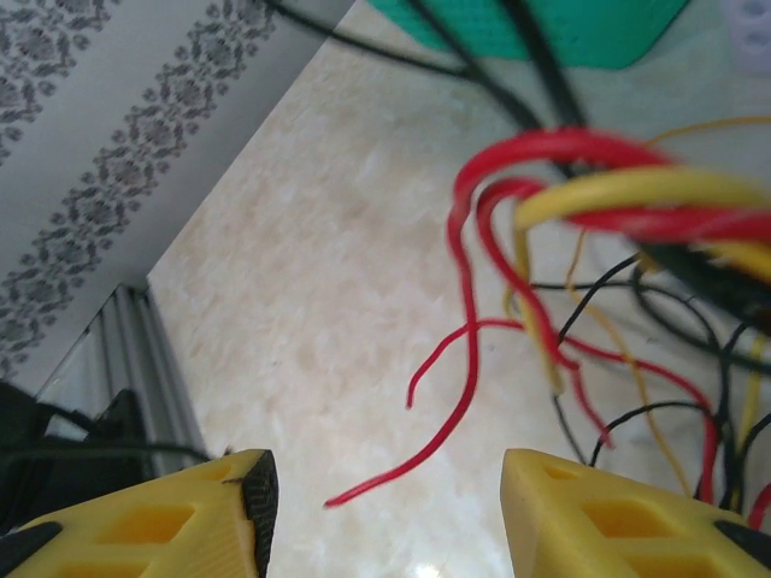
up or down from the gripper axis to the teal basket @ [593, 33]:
Up.
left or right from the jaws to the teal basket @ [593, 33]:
Right.
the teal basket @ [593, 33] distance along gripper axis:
19 cm.
